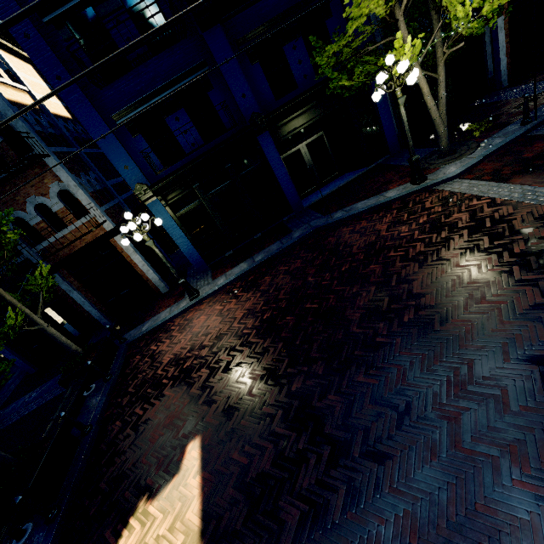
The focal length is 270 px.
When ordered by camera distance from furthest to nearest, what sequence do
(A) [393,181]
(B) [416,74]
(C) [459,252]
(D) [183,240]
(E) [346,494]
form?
(D) [183,240], (A) [393,181], (B) [416,74], (C) [459,252], (E) [346,494]

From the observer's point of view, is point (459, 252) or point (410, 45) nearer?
point (459, 252)

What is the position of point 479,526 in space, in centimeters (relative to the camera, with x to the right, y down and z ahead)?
(211, 259, 277)

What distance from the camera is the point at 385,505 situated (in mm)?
3232

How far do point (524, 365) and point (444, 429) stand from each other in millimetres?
1403

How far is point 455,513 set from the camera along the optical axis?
9.56 feet

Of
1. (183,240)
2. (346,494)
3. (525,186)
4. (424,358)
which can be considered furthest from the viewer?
(183,240)

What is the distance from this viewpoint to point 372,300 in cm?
594

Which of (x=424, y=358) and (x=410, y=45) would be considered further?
(x=410, y=45)

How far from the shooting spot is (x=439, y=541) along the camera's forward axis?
2.81 meters

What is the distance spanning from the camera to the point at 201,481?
457 centimetres

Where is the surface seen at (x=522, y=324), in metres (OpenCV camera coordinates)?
(3.76, 0.79, 4.09)

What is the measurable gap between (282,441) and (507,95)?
15290 mm

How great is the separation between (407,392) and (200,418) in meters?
4.06

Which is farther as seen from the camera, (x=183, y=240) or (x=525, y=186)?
(x=183, y=240)

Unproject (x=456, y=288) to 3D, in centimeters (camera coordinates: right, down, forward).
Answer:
(349, 31, 515)

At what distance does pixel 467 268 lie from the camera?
17.7 ft

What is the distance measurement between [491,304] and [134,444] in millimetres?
7579

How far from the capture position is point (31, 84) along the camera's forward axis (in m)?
11.6

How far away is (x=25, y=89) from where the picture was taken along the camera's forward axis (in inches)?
420

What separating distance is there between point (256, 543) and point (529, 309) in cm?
517

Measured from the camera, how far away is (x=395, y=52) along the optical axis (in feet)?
24.2

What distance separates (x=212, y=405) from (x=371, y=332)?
12.0ft
